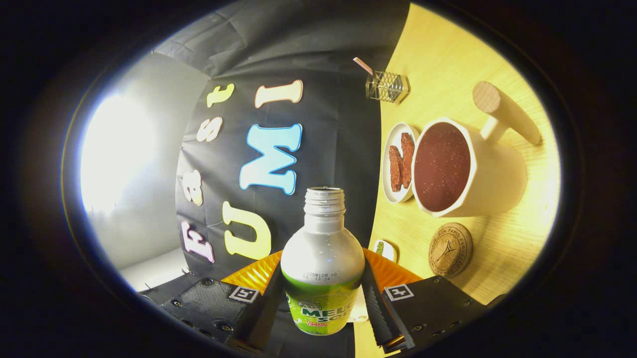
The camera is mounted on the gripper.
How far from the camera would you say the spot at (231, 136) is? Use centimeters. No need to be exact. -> approximately 72 centimeters
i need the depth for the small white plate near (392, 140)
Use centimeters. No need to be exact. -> approximately 41 centimeters
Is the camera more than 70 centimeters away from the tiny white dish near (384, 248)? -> no
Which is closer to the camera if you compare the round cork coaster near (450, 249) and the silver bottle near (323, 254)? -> the silver bottle
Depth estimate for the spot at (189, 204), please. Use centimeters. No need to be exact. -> approximately 76 centimeters
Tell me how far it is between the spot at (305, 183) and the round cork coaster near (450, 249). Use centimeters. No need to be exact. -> approximately 56 centimeters
